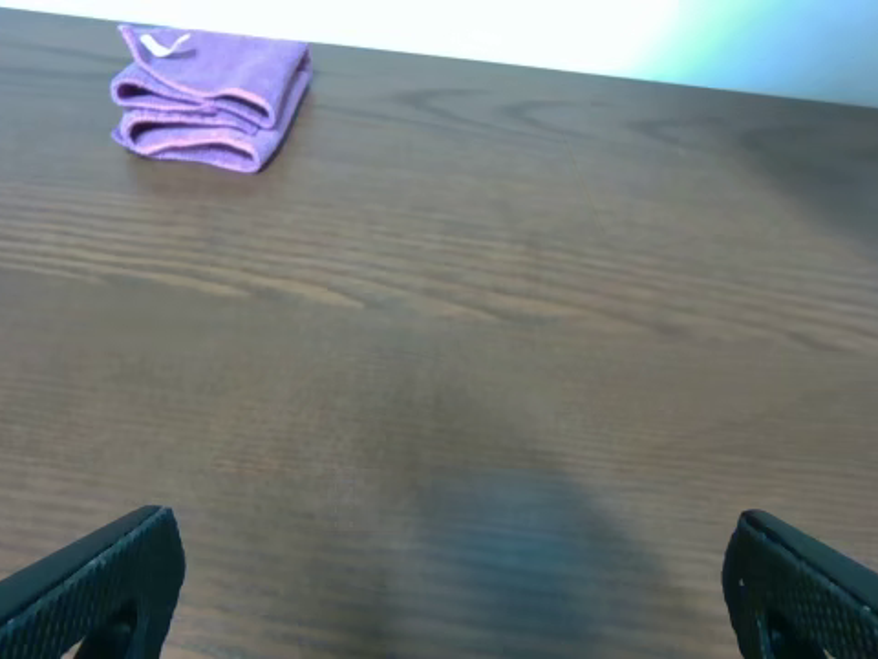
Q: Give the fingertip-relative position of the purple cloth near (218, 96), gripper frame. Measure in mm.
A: 148 mm to the left, 41 mm up and 334 mm forward, relative to the hand.
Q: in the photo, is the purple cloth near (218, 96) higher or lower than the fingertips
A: The purple cloth near (218, 96) is higher in the photo.
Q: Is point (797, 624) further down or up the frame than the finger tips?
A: Point (797, 624) is further down in the frame.
